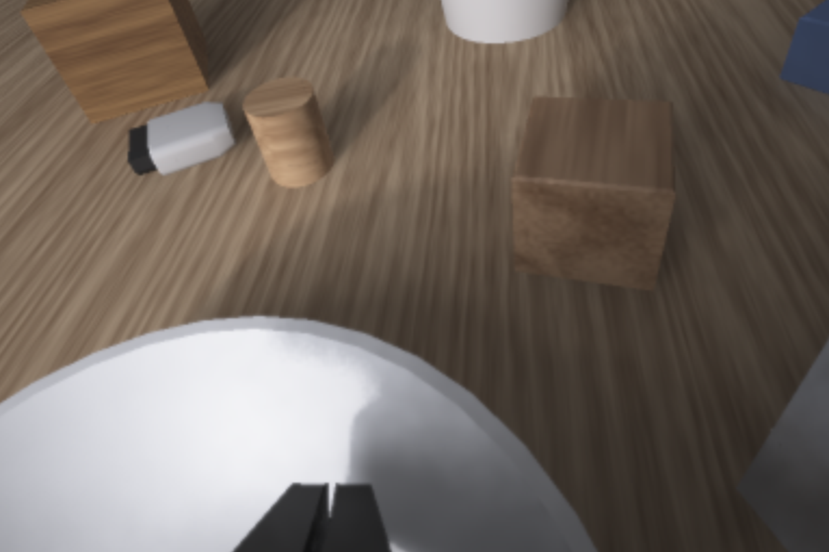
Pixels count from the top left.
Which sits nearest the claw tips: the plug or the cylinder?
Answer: cylinder
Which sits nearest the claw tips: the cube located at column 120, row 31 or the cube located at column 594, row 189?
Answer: cube located at column 594, row 189
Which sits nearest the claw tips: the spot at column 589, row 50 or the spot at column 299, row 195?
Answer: spot at column 299, row 195
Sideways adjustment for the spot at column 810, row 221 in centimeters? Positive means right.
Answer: 11.8
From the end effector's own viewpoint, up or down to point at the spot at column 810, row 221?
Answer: up
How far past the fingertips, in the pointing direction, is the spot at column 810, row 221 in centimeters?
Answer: 5.5
